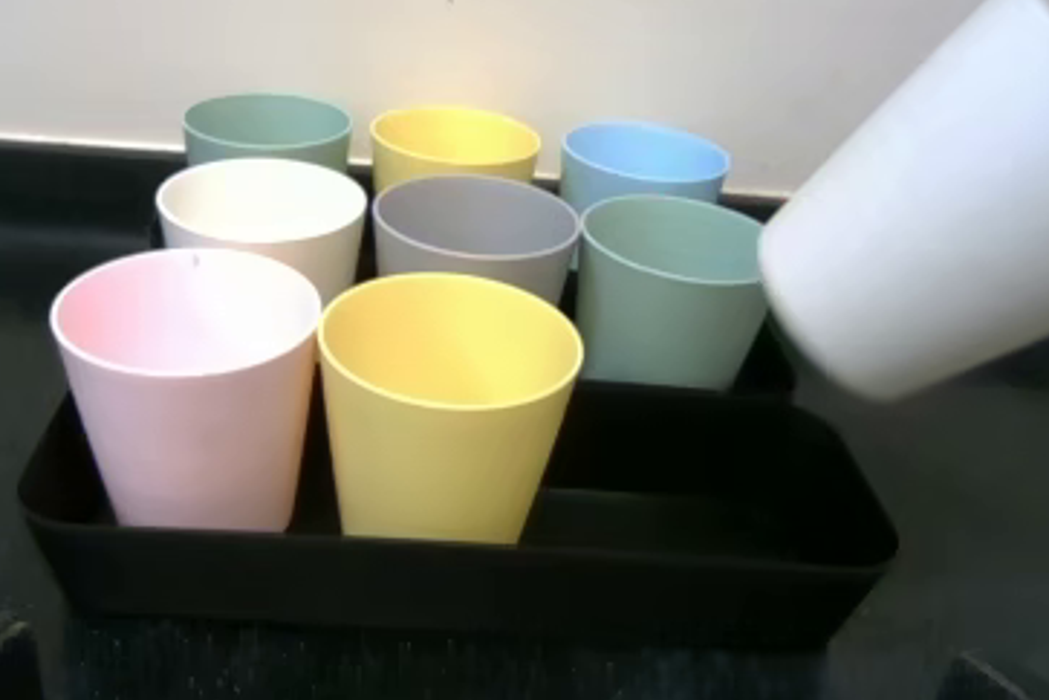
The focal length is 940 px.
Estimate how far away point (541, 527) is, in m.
0.331
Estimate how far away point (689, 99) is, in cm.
46.5
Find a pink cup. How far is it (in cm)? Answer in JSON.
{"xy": [189, 377], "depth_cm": 24.1}
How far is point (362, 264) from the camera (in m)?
0.382
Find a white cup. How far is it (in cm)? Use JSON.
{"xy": [1001, 192], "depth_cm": 18.4}
